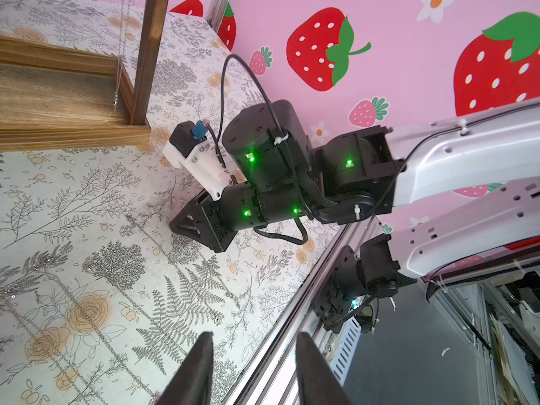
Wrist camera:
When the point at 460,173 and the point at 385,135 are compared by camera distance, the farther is the point at 385,135.
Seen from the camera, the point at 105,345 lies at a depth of twenty-four centimetres.
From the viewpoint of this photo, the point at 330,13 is fifty-eight centimetres away.
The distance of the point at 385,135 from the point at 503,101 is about forty-four centimetres.
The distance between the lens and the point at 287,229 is forty-seven centimetres.
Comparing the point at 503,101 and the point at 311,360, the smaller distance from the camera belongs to the point at 311,360.
